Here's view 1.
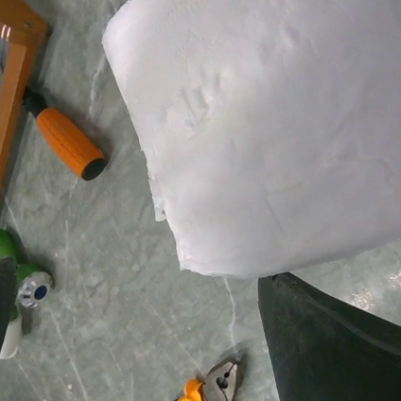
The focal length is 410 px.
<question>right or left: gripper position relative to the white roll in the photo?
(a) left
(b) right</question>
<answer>a</answer>
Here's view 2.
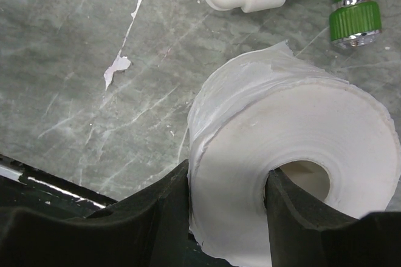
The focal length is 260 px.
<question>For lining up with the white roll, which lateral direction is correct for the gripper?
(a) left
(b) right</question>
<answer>b</answer>
